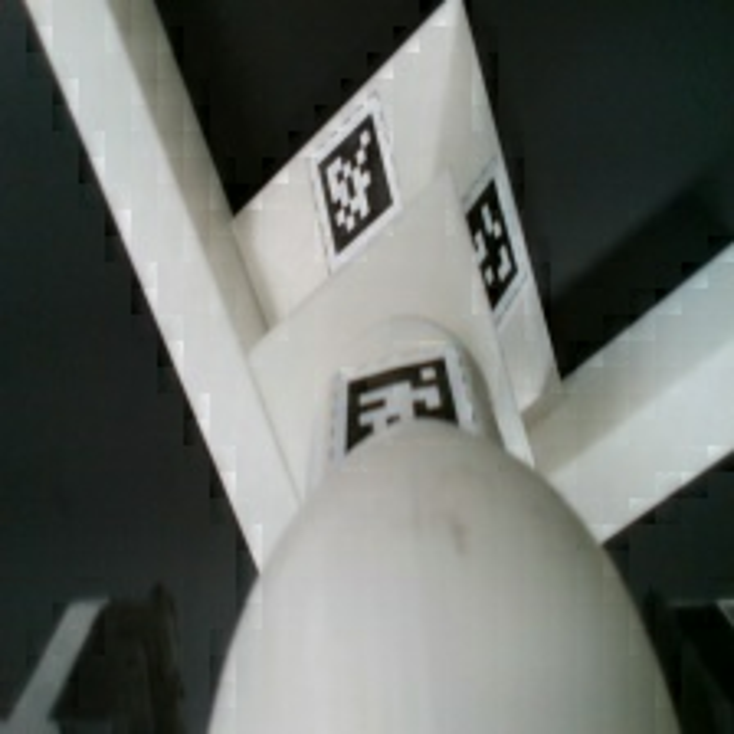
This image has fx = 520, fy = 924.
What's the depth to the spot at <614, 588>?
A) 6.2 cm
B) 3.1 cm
A
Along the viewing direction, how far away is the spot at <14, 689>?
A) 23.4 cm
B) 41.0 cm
A
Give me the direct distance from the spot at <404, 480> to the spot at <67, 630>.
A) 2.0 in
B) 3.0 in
A
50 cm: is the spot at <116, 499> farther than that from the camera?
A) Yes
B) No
B
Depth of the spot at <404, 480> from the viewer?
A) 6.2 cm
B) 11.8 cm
A
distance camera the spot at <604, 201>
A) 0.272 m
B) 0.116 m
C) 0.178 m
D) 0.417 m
C
